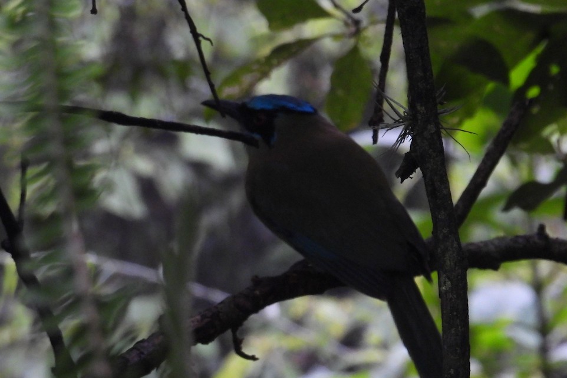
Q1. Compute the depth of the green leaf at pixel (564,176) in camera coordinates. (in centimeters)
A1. 56.1

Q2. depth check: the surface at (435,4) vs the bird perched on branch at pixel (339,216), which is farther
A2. bird perched on branch at pixel (339,216)

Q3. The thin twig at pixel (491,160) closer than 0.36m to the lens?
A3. Nope.

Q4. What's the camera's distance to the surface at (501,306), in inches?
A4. 34.1

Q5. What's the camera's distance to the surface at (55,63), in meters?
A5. 0.335

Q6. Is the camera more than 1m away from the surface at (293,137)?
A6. Nope.

